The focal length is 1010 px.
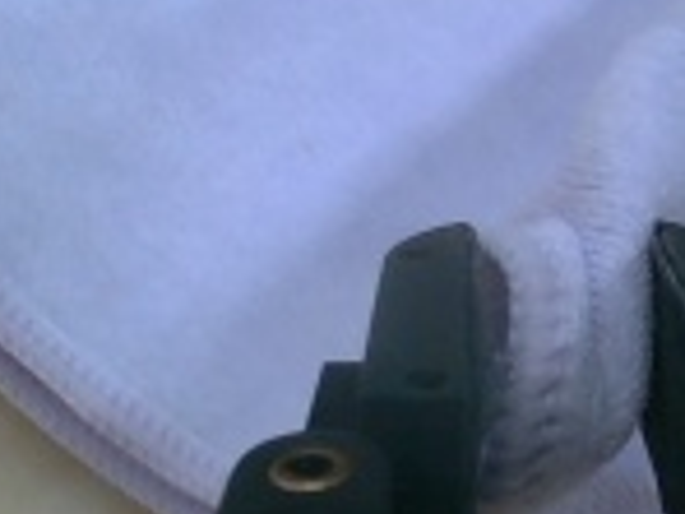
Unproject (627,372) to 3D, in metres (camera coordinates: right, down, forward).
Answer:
(0.028, 0.011, 0.096)

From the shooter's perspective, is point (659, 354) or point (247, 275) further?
point (247, 275)

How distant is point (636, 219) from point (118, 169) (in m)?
0.106

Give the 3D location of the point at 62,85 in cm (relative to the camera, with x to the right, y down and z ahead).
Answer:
(-5.1, -3.2, 19.2)

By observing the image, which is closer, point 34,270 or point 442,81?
point 34,270

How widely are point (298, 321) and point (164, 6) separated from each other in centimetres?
7.7

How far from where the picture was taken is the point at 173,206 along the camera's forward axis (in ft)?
0.607

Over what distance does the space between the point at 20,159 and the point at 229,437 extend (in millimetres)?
62

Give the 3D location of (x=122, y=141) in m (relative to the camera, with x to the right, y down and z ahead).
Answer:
(-0.040, -0.021, 0.190)

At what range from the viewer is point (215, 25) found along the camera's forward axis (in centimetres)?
21.2

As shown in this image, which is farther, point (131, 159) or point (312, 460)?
point (131, 159)

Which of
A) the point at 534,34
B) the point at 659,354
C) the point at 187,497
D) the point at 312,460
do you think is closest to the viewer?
the point at 312,460

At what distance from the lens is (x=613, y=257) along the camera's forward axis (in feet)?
0.335

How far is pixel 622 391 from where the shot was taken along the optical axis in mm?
96

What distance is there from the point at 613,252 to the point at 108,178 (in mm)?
108

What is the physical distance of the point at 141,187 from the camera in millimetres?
185

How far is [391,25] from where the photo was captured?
223mm

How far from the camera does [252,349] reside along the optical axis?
6.74 inches

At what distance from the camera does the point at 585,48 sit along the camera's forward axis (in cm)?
23.1

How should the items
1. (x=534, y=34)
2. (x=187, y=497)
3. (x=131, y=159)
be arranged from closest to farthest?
(x=187, y=497), (x=131, y=159), (x=534, y=34)

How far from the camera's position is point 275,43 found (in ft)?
0.699

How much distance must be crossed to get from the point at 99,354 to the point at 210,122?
0.055m

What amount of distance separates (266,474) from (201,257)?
0.112 meters
